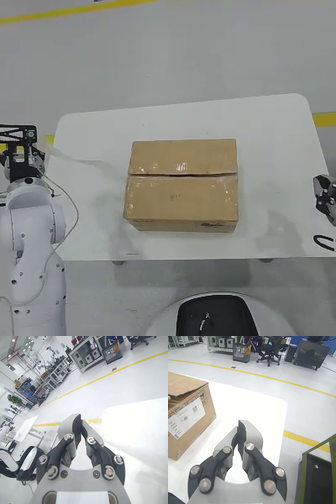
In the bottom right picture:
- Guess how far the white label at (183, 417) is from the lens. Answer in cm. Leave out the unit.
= 25.3
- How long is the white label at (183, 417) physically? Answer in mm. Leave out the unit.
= 129
